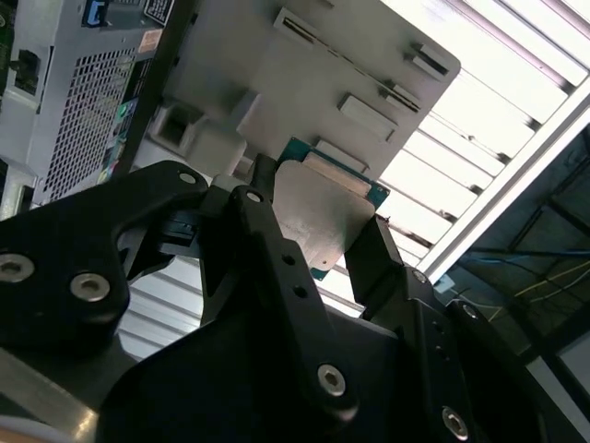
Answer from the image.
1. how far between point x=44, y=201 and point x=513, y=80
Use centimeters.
39.5cm.
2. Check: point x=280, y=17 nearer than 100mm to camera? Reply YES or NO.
NO.
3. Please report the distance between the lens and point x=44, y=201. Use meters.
0.240m.
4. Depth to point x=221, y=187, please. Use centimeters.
11.8cm.
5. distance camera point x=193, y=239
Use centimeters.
10.4cm.
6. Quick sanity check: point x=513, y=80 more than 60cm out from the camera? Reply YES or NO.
NO.
